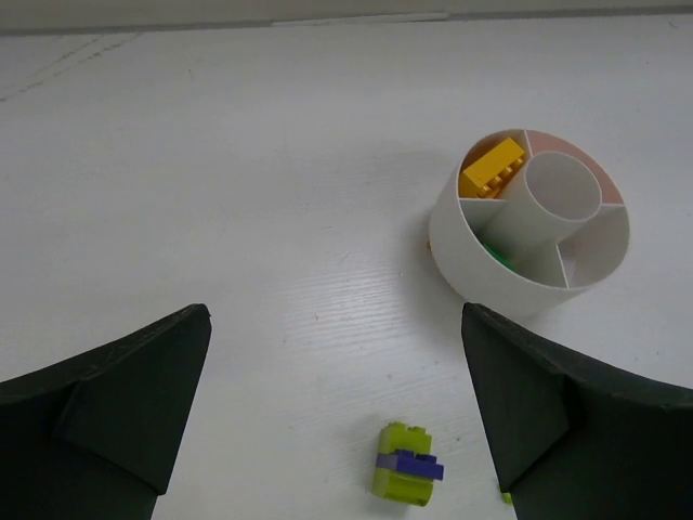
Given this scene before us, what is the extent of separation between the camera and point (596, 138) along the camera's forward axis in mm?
506

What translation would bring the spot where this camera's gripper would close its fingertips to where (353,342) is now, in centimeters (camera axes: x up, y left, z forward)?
(-4.9, -0.9, 21.2)

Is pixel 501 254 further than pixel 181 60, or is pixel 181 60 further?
pixel 181 60

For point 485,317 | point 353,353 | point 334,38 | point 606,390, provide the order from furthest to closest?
point 334,38 > point 353,353 > point 485,317 > point 606,390

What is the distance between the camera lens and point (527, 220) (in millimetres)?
317

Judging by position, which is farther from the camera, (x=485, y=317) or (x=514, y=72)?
(x=514, y=72)

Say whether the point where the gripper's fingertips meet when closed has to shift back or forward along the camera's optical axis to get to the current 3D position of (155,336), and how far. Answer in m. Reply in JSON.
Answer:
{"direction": "back", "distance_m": 0.038}

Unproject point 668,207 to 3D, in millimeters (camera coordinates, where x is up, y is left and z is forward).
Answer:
(67, -365, 480)

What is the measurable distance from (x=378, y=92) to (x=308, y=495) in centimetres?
40.8

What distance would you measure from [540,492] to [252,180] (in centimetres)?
37.0

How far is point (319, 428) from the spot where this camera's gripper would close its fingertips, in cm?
21.2

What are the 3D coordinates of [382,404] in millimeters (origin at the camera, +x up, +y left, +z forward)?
(-113, -27, 344)

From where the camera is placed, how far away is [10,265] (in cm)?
34.3

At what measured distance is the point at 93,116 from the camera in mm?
410

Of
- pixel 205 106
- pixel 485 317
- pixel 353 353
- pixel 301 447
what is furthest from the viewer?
pixel 205 106

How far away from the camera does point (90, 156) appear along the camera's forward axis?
1.289 feet

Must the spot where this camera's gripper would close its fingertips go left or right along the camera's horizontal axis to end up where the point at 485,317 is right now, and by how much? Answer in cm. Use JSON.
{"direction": "right", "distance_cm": 4.6}

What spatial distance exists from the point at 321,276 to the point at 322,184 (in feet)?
0.322

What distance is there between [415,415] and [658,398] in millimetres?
298

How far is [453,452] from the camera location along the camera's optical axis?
0.338 metres

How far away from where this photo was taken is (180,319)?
0.128 m

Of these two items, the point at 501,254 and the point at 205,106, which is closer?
the point at 501,254

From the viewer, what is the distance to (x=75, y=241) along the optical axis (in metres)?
0.359

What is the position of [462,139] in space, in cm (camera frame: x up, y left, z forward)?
(14.1, -12.6, 47.2)

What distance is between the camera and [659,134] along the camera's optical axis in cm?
52.7

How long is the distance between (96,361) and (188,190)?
1.080ft

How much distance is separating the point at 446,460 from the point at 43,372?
1.028 ft
